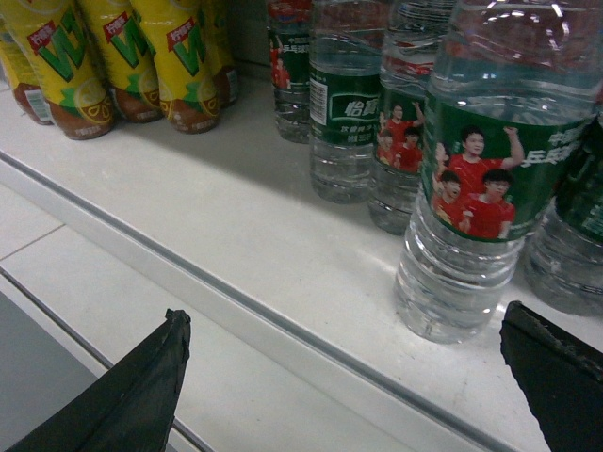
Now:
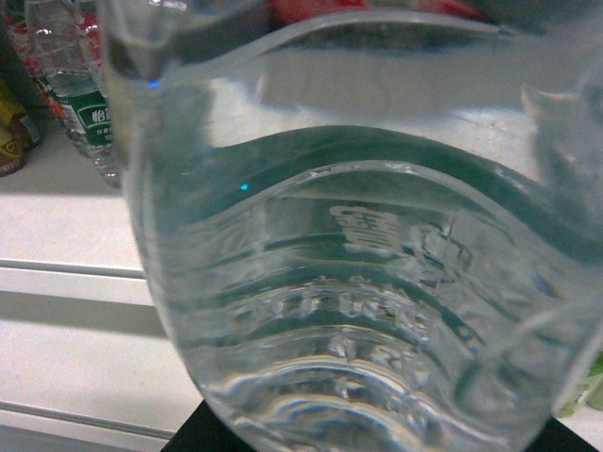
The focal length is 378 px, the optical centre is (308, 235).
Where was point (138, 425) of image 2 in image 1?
out of view
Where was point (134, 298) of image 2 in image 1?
[331, 386]
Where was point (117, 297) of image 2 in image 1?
[306, 370]
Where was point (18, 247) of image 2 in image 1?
[199, 243]
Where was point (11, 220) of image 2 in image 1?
[195, 199]
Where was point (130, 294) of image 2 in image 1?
[329, 378]
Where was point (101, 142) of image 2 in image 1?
[335, 139]
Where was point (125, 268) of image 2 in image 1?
[337, 345]
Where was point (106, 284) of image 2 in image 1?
[300, 351]
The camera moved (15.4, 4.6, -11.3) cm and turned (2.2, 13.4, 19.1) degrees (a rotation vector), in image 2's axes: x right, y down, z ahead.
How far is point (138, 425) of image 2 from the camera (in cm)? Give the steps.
In image 1: out of view, so can't triangulate
Estimated depth ≈ 48.6 cm
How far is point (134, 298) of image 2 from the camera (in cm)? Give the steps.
In image 1: (331, 386)
Lens distortion: small
Corrected for the turn = (331, 386) rotated by (-2.2, -13.4, -19.1) degrees = (295, 401)
Shift in x = 295 - 134 = 161 px
Pixels from centre = 295 - 308 = -13 px
Depth = (focal length * move right - pixels from centre * move ahead) / shift = (378 * 15.4 - (-13) * (-11.3)) / 161 = (5821.2 - 146.9) / 161 = 5674.3 / 161 = 35.2 cm
